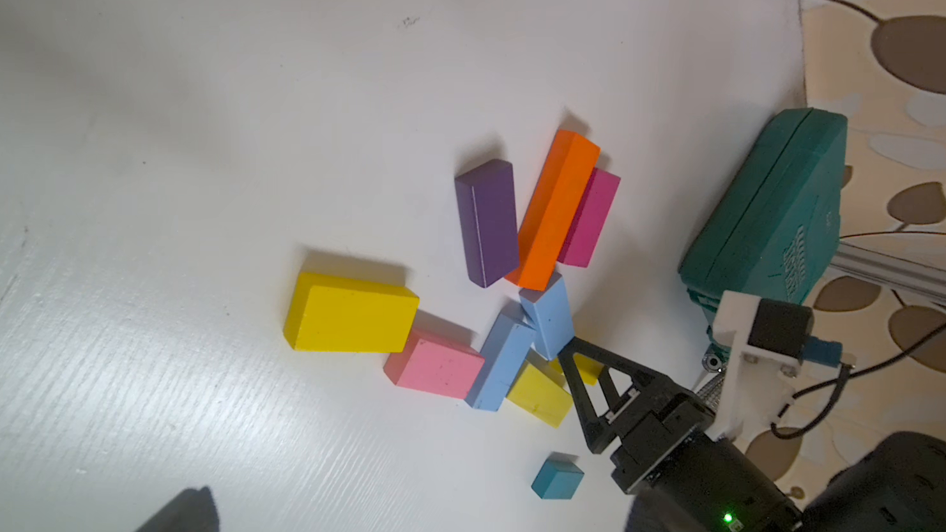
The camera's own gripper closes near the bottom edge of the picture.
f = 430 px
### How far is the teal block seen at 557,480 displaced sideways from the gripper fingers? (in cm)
right by 12.4 cm

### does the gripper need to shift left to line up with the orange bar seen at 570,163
no

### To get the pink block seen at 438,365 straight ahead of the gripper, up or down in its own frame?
down

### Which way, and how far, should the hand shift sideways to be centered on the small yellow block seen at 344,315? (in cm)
left by 3.5 cm

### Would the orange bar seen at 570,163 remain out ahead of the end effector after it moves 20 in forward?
no

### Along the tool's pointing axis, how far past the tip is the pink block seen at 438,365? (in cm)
13.1 cm

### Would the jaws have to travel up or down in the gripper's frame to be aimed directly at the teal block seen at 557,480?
down

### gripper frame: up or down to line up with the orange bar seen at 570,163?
up

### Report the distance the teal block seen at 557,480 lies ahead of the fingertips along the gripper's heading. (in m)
0.205 m

